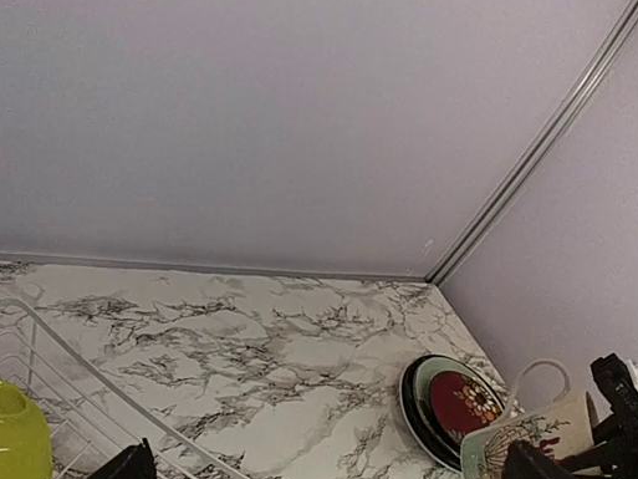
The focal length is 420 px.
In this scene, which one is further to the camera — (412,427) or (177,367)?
(412,427)

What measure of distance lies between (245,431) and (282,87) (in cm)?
40.3

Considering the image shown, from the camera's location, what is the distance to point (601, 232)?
682 mm

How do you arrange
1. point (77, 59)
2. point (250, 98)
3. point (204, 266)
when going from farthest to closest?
point (204, 266) > point (250, 98) > point (77, 59)

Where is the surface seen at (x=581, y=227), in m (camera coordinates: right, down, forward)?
(0.516, -0.028, 0.717)

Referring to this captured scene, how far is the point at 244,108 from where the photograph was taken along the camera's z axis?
48.5 centimetres

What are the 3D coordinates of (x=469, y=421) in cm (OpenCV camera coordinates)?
(22.5, 27.0, 56.0)

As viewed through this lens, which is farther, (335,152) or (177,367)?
(335,152)

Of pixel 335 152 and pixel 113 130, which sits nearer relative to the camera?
pixel 113 130

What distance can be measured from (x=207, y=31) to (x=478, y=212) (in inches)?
27.10

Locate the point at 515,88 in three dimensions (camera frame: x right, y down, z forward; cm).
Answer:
(34.6, -26.9, 65.7)

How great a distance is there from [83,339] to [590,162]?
0.899 meters

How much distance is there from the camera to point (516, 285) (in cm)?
81.9

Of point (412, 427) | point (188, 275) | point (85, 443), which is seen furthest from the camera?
point (188, 275)

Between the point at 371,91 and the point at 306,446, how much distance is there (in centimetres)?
46.0

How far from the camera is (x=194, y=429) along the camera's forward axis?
15.84 inches

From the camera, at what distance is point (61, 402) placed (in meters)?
0.343

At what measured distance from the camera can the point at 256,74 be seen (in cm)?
45.8

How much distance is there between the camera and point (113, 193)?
477 millimetres

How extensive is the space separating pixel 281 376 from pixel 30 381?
1.007 ft

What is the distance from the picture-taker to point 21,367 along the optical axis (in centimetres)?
34.4

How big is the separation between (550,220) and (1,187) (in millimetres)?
927

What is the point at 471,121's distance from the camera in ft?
2.192
